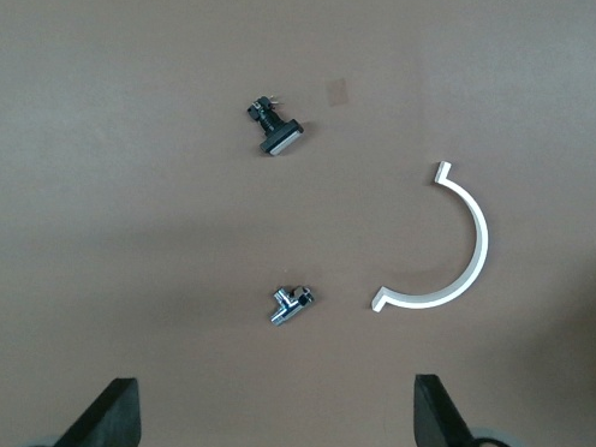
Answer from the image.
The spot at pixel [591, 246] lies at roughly 535 mm from the camera.
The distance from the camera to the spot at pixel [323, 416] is 606 mm.
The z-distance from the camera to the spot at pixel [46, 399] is 642 mm.
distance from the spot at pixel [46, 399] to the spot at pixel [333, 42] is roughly 599 mm
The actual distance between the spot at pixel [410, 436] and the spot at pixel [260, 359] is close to 217 mm.
